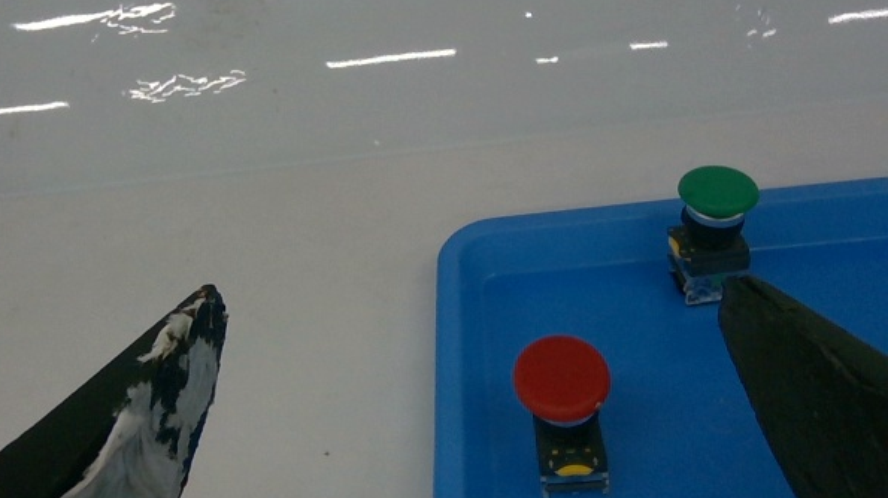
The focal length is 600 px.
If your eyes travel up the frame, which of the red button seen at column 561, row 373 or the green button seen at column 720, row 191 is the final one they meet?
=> the green button
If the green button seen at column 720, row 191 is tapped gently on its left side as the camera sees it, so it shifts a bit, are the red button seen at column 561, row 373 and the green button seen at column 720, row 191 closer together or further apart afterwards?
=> further apart
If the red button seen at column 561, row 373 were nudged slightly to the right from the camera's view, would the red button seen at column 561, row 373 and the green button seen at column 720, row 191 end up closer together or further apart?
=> closer together
